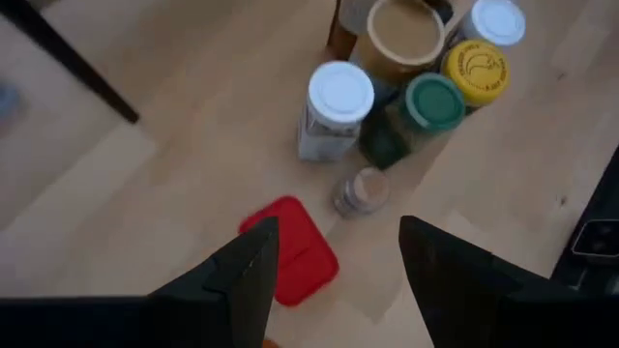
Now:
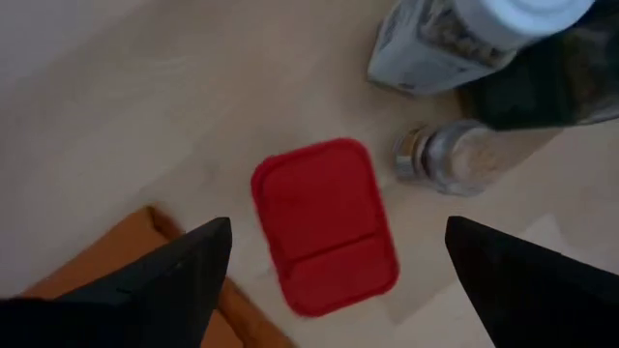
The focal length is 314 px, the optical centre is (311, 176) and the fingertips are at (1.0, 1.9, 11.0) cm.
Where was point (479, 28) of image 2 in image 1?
[329, 125]
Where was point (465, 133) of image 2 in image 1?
[358, 174]
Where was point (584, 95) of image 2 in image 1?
[406, 137]
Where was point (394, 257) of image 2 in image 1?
[333, 256]
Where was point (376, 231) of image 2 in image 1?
[312, 245]
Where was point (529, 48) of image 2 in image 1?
[368, 122]
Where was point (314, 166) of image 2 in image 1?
[271, 214]
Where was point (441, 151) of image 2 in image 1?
[349, 188]
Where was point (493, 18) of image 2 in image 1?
[330, 120]
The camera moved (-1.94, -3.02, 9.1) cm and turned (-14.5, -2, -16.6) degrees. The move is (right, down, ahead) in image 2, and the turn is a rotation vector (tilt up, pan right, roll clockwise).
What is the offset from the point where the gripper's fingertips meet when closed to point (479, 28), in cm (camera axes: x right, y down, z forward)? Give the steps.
Match in image 1: (329, 125)
Lens distortion: small
With the camera's turn undone = (329, 125) rotated by (14.5, 2, 16.6) degrees = (369, 49)
Shift in x = 369 - 479 = -110 px
Pixels from centre = 369 - 311 = 58 px
Depth = (focal length * move right - pixels from centre * move ahead) / shift = (314 * (-1.94) - 58 * 9.1) / (-110) = (-609.16 - 527.8) / (-110) = -1136.96 / (-110) = 10.3 cm
Right of the camera = (x - centre x) * depth / focal length = (479 - 311) * 10.3 / 314 = 5.5 cm
Down from the camera = (y - centre y) * depth / focal length = (28 - 176) * 10.3 / 314 = -4.9 cm
From the fingertips = (right, down, depth) - fingertips = (5.5, -4.9, 10.3) - (1.0, 1.9, 11.0) = (4.5, -6.8, -0.7) cm
Between the fingers? no
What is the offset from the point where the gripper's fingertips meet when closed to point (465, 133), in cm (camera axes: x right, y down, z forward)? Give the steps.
Match in image 1: (358, 174)
Lens distortion: small
With the camera's turn undone = (358, 174) rotated by (14.5, 2, 16.6) degrees = (381, 109)
Shift in x = 381 - 465 = -84 px
Pixels from centre = 381 - 311 = 70 px
Depth = (focal length * move right - pixels from centre * move ahead) / shift = (314 * (-1.94) - 70 * 9.1) / (-84) = (-609.16 - 637) / (-84) = -1246.16 / (-84) = 14.8 cm
Right of the camera = (x - centre x) * depth / focal length = (465 - 311) * 14.8 / 314 = 7.3 cm
Down from the camera = (y - centre y) * depth / focal length = (133 - 176) * 14.8 / 314 = -2.0 cm
From the fingertips = (right, down, depth) - fingertips = (7.3, -2.0, 14.8) - (1.0, 1.9, 11.0) = (6.3, -3.9, 3.8) cm
Between the fingers? no
